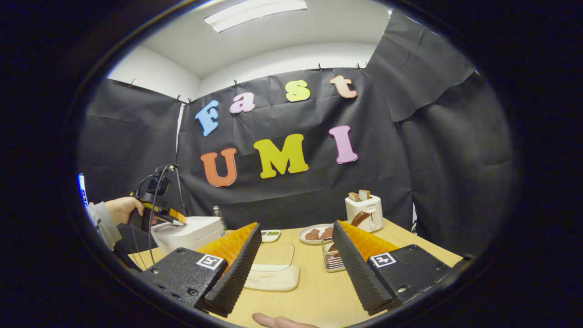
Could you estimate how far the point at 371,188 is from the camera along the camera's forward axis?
92.7 cm

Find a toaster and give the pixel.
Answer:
(364, 212)

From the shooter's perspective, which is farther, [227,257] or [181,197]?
[181,197]

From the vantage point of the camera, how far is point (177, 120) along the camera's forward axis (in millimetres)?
1043

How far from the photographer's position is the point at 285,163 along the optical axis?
3.401ft

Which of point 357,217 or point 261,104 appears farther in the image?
point 261,104

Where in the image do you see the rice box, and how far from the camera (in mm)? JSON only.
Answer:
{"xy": [273, 269], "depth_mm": 360}

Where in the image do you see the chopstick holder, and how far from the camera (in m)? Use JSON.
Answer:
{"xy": [332, 259], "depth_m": 0.302}

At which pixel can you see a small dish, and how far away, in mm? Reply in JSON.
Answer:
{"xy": [271, 234], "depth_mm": 689}

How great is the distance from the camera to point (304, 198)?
1.009m

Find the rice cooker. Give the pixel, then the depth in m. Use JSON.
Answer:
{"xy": [189, 232], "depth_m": 0.322}

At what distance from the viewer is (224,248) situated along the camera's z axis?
8.9cm

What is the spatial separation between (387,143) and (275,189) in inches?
36.06

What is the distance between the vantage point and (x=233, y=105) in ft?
3.534

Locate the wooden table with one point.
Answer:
[314,296]

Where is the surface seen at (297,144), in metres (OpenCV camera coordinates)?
(0.026, -0.192, 1.029)

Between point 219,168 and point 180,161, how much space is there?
0.474 metres

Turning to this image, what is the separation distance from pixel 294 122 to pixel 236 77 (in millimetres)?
1461

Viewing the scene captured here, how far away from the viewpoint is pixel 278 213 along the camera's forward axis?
1.012 meters

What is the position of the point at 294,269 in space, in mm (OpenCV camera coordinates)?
(3, 347, 339)

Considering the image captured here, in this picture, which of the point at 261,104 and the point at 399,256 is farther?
the point at 261,104

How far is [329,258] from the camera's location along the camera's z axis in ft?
1.009

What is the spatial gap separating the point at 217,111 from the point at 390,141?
4.757 feet
